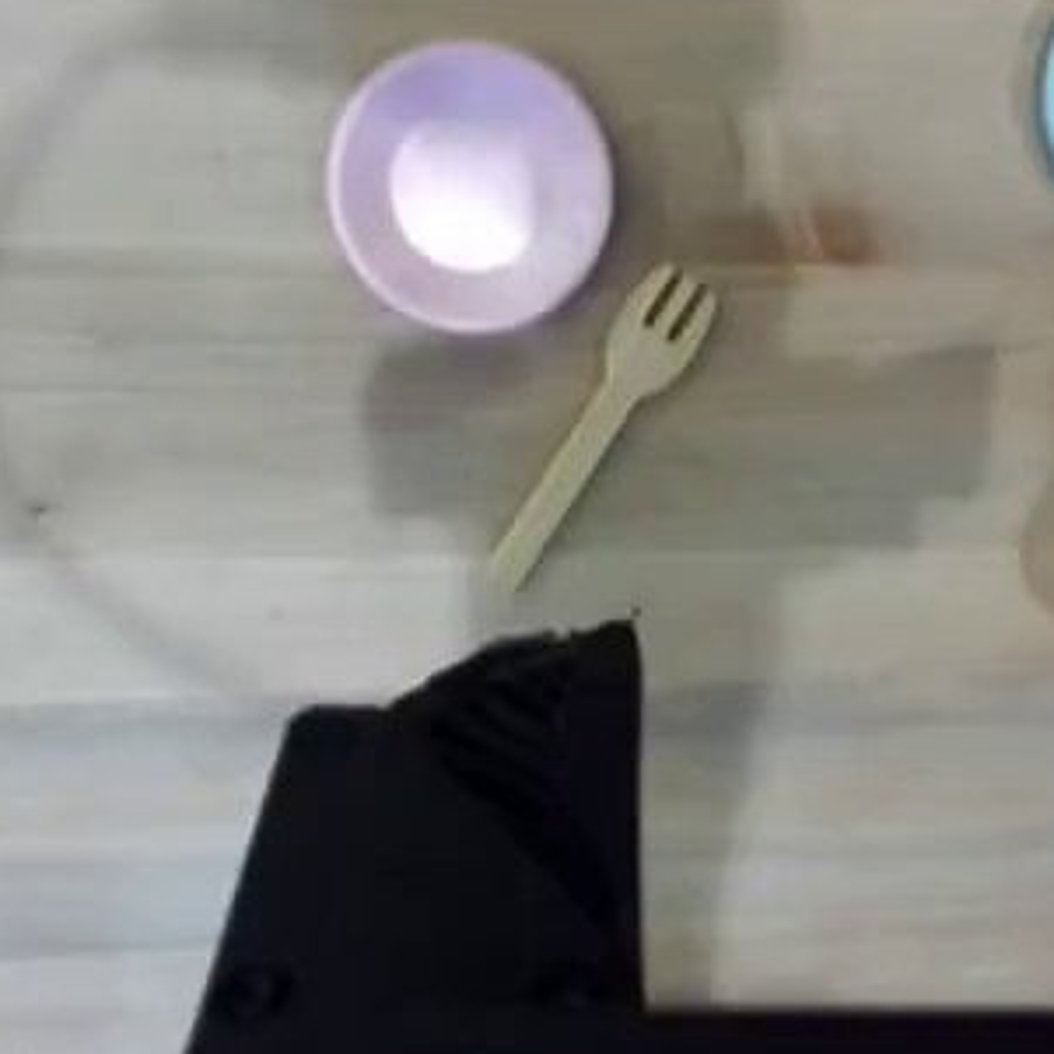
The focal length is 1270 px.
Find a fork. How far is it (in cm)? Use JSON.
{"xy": [597, 449], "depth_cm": 39.5}
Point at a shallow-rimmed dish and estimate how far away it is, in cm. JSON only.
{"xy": [467, 187], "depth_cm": 36.3}
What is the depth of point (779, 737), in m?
0.43
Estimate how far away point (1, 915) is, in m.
0.41
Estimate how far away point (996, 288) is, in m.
0.40
